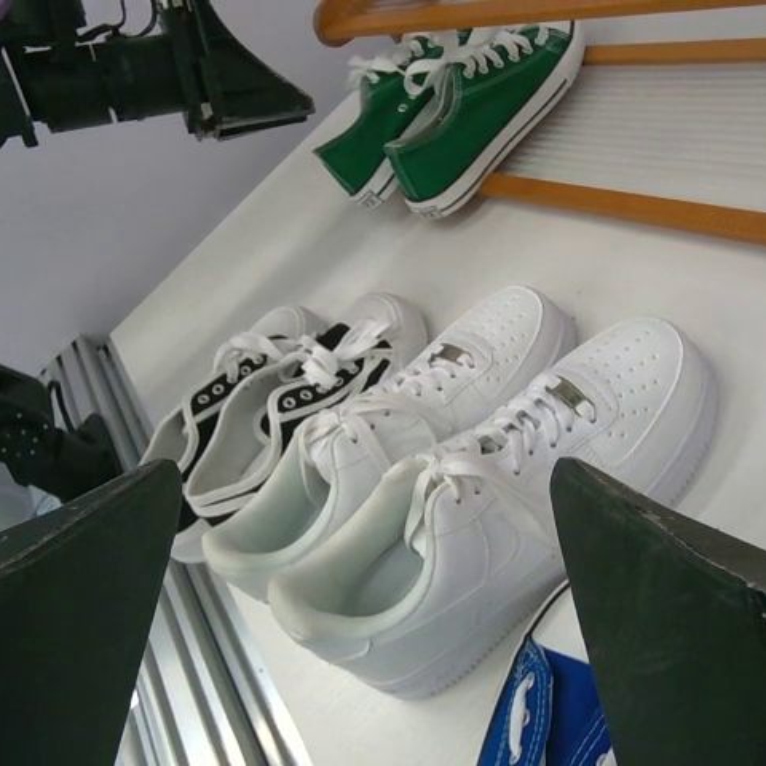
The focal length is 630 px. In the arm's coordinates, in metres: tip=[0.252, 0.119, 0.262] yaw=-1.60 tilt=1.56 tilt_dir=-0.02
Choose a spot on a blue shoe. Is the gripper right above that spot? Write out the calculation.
Blue shoe: pixel (548, 722)
Going straight down, the gripper lands at: (601, 695)
Error right in the picture ~ -0.017 m
Error up in the picture ~ -0.019 m
Picture right, in the arm's axes = (cos(yaw), sin(yaw)) = (cos(-1.60), sin(-1.60)) = (-0.029, -1.000)
Picture up, in the arm's axes = (-sin(yaw), cos(yaw)) = (1.000, -0.029)
Move = error right * picture right + error up * picture up = -0.017 * (-0.029, -1.000) + (-0.019) * (1.000, -0.029) = (-0.019, 0.018) m
Goal = tip + move = (0.252, 0.119) + (-0.019, 0.018) = (0.233, 0.137) m
Length of the move = sqrt((-0.019)**2 + 0.018**2) = 0.026 m
Lined up (within 0.02 m)? 0.026 >= 0.02, so no
